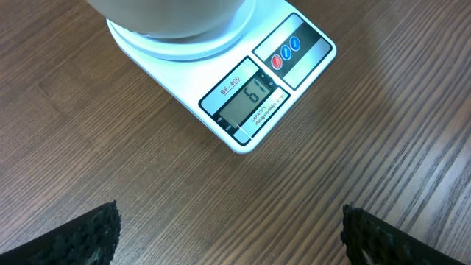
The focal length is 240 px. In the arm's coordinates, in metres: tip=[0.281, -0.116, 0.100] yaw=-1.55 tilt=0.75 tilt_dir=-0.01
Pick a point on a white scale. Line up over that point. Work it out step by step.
White scale: pixel (238, 72)
Going straight down, the gripper lands at: (230, 210)
Gap right in the picture ≈ 0.004 m
Gap up in the picture ≈ 0.120 m
Picture right, in the arm's axes = (cos(yaw), sin(yaw)) = (cos(-1.55), sin(-1.55)) = (0.021, -1.000)
Picture up, in the arm's axes = (-sin(yaw), cos(yaw)) = (1.000, 0.021)
Move = gap right · picture right + gap up · picture up = 0.004 · (0.021, -1.000) + 0.120 · (1.000, 0.021) = (0.120, -0.001) m
New position = tip + move = (0.281, -0.116) + (0.120, -0.001) = (0.401, -0.117) m
Distance to move = √(0.120² + (-0.001)²) = 0.120 m
Lined up before moving (within 0.02 m)? 0.120 ≥ 0.02, so no
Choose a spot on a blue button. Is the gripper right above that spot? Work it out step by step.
Blue button: pixel (295, 43)
Going straight down, the gripper lands at: (230, 210)
Gap right in the picture ≈ 0.061 m
Gap up in the picture ≈ 0.157 m
Picture right, in the arm's axes = (cos(yaw), sin(yaw)) = (cos(-1.55), sin(-1.55)) = (0.021, -1.000)
Picture up, in the arm's axes = (-sin(yaw), cos(yaw)) = (1.000, 0.021)
Move = gap right · picture right + gap up · picture up = 0.061 · (0.021, -1.000) + 0.157 · (1.000, 0.021) = (0.158, -0.058) m
New position = tip + move = (0.281, -0.116) + (0.158, -0.058) = (0.439, -0.174) m
Distance to move = √(0.158² + (-0.058)²) = 0.168 m
Lined up (within 0.02 m)? 0.168 ≥ 0.02, so no
